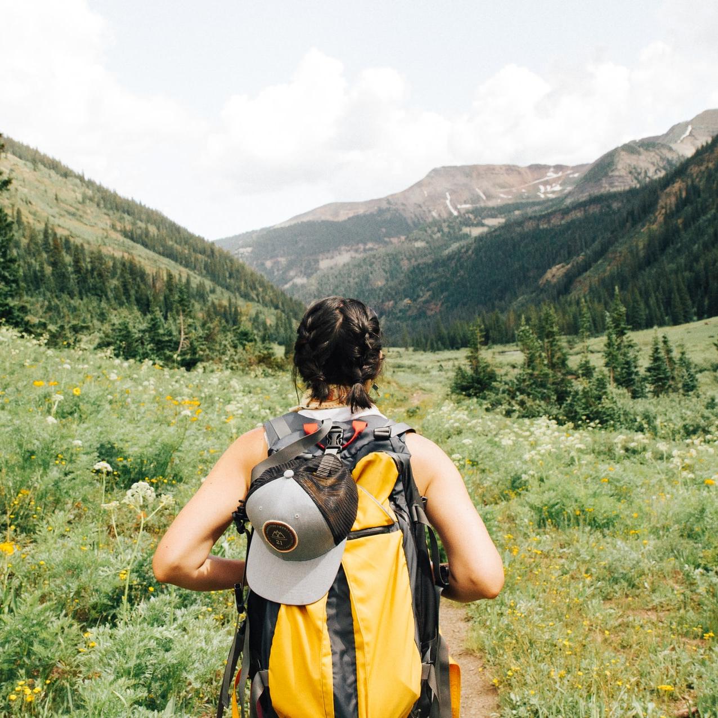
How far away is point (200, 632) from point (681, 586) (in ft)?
14.8

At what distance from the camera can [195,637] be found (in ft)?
10.6

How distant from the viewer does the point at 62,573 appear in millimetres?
3561

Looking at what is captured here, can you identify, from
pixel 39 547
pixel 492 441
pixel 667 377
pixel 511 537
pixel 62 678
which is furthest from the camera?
pixel 667 377

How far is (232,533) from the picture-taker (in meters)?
4.92

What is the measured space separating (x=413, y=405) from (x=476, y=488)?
1468 cm

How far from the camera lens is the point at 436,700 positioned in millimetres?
1761

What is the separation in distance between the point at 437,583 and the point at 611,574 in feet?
13.7

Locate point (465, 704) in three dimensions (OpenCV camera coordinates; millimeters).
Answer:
(772, 2504, 3533)

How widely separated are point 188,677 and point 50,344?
17.9 meters

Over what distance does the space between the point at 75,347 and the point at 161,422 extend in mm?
8433

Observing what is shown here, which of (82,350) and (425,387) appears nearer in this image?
(82,350)

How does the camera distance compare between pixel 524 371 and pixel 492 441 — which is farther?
pixel 524 371

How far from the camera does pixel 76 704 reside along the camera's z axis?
2.73 meters

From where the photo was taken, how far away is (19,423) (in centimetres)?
520

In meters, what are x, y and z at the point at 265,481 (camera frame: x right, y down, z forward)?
(-0.31, 0.41, 1.62)

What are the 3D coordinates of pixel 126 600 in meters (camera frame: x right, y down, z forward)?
(-1.53, 1.59, 3.21)

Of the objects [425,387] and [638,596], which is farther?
[425,387]

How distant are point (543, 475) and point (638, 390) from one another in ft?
90.7

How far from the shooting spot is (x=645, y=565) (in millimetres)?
5070

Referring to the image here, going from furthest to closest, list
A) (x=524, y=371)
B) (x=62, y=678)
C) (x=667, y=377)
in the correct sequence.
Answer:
(x=667, y=377), (x=524, y=371), (x=62, y=678)

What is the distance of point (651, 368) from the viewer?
30484 mm

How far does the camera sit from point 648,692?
10.8ft
